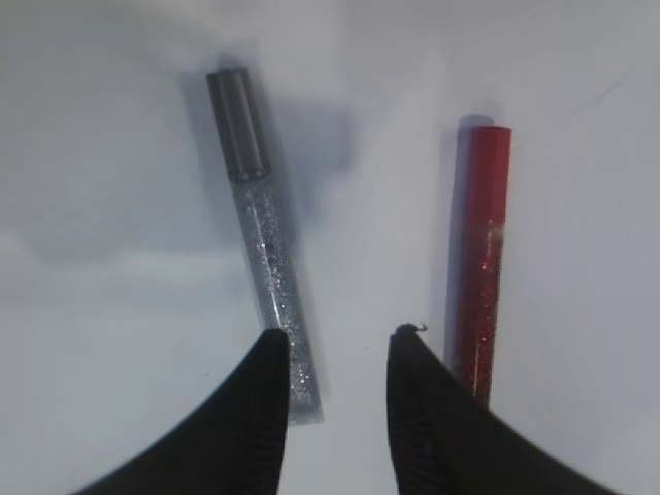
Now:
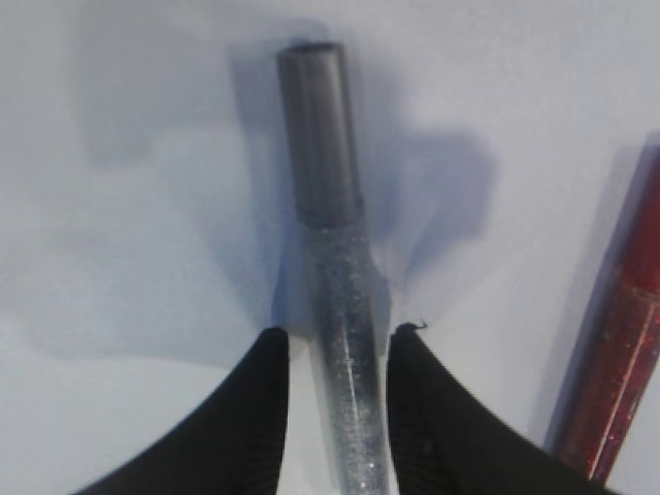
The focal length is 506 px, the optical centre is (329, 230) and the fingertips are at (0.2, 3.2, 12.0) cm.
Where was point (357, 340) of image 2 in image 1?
[276, 264]
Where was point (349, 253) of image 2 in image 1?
[262, 198]
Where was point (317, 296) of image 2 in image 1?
[246, 234]
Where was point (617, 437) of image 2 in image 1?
[487, 342]
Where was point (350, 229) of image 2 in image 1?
[261, 181]
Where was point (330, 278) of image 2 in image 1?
[250, 216]
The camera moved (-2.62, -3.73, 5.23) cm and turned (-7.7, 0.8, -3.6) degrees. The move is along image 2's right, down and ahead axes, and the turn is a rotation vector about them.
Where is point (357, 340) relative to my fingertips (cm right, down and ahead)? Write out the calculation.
Same point in image 1: (276, 264)
Lens distortion: small
Corrected for the turn = (276, 264) rotated by (7.7, -0.8, 3.6) degrees = (269, 192)
Parallax in y = 192 − 340 = -148 px
Pixels from centre = 192 − 230 = -38 px
Depth = (focal length × move down − pixels from centre × move ahead) / parallax = (506 × (-3.73) − (-38) × 5.23) / (-148) = (-1887.38 − (-198.74)) / (-148) = -1688.64 / (-148) = 11.4 cm
Right of the camera = (x − centre x) × depth / focal length = (357 − 329) × 11.4 / 506 = 0.6 cm
Down from the camera = (y − centre y) × depth / focal length = (340 − 230) × 11.4 / 506 = 2.5 cm
Offset = (right, down, depth) − fingertips = (0.6, 2.5, 11.4) − (0.2, 3.2, 12.0) = (0.4, -0.7, -0.6) cm
Between the fingers? yes
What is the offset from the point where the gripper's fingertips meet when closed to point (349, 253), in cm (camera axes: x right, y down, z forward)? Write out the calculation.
Same point in image 1: (262, 198)
Lens distortion: small
Corrected for the turn = (262, 198) rotated by (7.7, -0.8, 3.6) degrees = (258, 124)
Parallax in y = 124 − 253 = -129 px
Pixels from centre = 124 − 230 = -106 px
Depth = (focal length × move down − pixels from centre × move ahead) / parallax = (506 × (-3.73) − (-106) × 5.23) / (-129) = (-1887.38 − (-554.38)) / (-129) = -1333 / (-129) = 10.3 cm
Right of the camera = (x − centre x) × depth / focal length = (349 − 329) × 10.3 / 506 = 0.4 cm
Down from the camera = (y − centre y) × depth / focal length = (253 − 230) × 10.3 / 506 = 0.5 cm
Offset = (right, down, depth) − fingertips = (0.4, 0.5, 10.3) − (0.2, 3.2, 12.0) = (0.2, -2.7, -1.7) cm
Between the fingers? no
